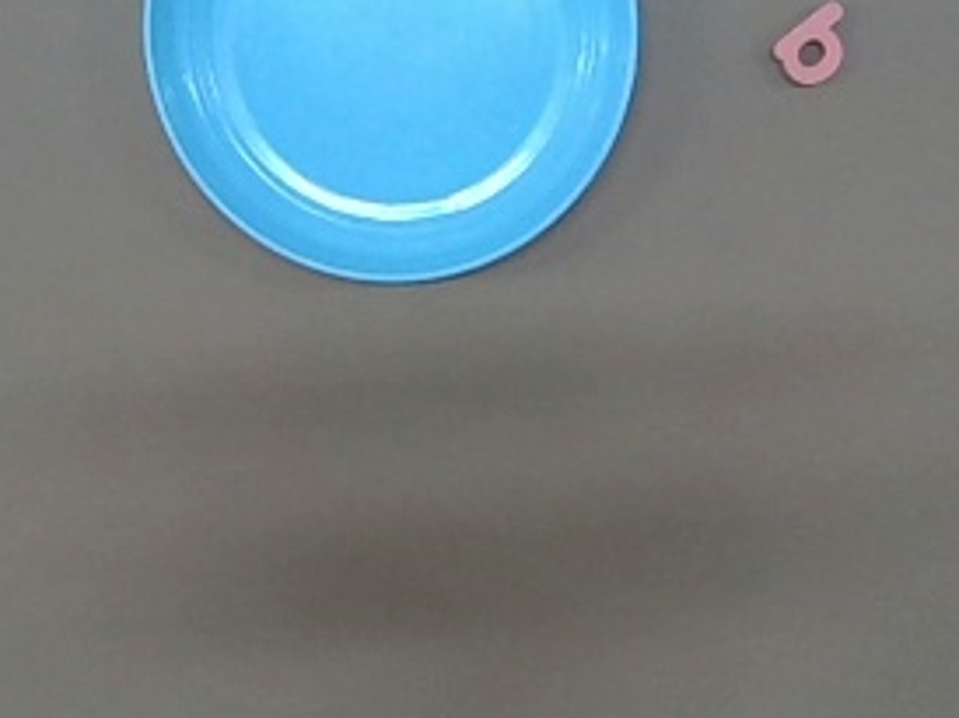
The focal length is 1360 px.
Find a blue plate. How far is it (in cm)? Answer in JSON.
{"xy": [390, 1], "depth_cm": 55.7}
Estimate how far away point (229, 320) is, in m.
0.595
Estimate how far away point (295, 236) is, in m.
0.571
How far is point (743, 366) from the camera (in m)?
0.596
